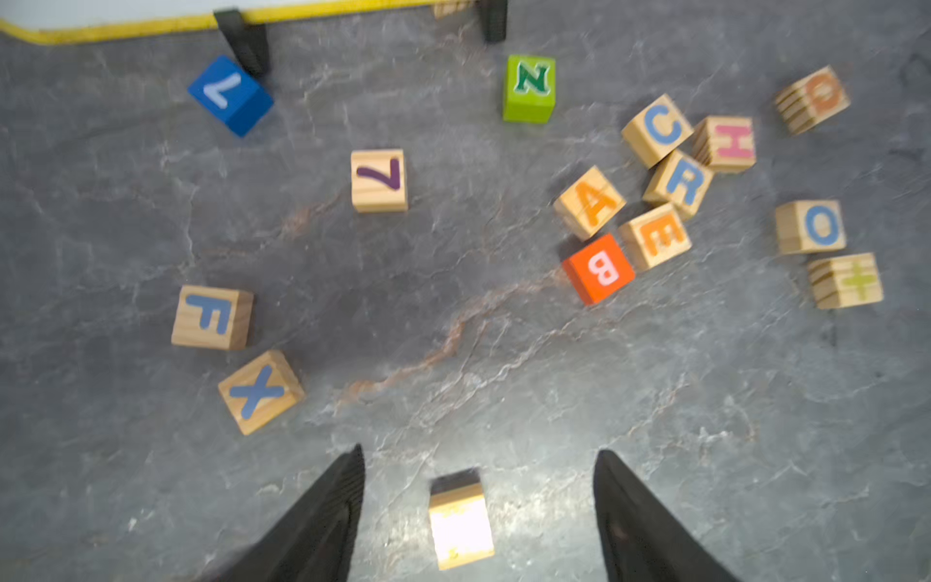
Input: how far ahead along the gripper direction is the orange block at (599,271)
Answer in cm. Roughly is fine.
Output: around 11 cm
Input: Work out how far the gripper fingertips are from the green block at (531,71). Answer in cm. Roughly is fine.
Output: around 20 cm
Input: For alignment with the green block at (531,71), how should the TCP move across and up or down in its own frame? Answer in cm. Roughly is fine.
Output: 4 cm right / 11 cm up
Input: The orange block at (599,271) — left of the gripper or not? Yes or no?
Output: no
